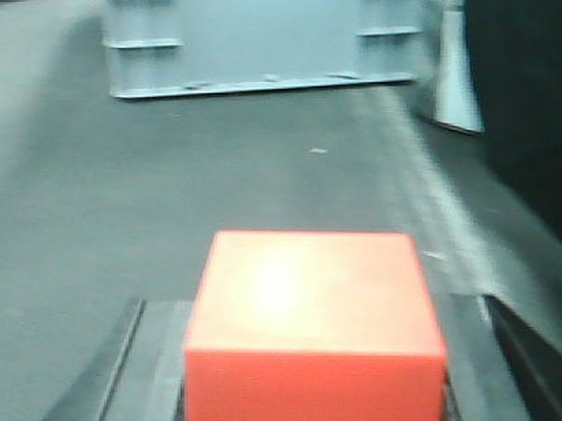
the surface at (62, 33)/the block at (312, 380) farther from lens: the surface at (62, 33)
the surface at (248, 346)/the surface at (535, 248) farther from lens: the surface at (535, 248)
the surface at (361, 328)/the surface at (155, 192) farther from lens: the surface at (155, 192)
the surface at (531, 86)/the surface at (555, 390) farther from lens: the surface at (531, 86)
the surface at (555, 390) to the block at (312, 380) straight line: 0.029 meters
